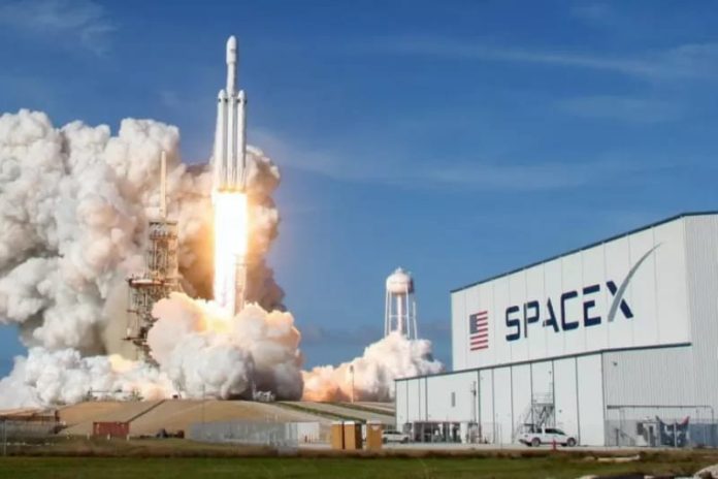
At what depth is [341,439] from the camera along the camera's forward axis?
6322 cm

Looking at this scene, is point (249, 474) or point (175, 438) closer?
point (249, 474)

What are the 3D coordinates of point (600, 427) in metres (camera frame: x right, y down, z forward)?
(12.37, 9.63, 63.94)

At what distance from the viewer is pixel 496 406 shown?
77.0 m

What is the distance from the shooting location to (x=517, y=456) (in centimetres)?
5106

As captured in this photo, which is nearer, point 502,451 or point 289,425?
point 502,451

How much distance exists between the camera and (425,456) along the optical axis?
168 feet

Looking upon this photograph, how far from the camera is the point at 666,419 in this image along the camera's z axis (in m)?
63.1

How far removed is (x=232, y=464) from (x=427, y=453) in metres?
11.1

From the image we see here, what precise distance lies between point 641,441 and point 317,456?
19367mm

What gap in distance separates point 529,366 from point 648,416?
1097cm

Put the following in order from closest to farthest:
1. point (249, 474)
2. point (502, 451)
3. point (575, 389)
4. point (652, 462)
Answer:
1. point (249, 474)
2. point (652, 462)
3. point (502, 451)
4. point (575, 389)

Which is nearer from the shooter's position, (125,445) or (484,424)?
(125,445)

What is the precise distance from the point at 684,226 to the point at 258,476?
117 feet

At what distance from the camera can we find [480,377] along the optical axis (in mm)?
79562

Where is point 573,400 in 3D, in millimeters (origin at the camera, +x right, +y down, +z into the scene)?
(11588, 8684, 67688)

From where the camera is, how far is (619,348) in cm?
6856

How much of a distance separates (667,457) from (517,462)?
7.23m

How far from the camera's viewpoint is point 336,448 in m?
61.8

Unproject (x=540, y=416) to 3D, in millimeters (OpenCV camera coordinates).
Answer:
(10245, 10011, 70750)

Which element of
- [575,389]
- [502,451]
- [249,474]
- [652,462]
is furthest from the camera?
[575,389]

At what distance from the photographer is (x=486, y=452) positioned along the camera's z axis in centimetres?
5472

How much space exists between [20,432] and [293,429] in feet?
53.6
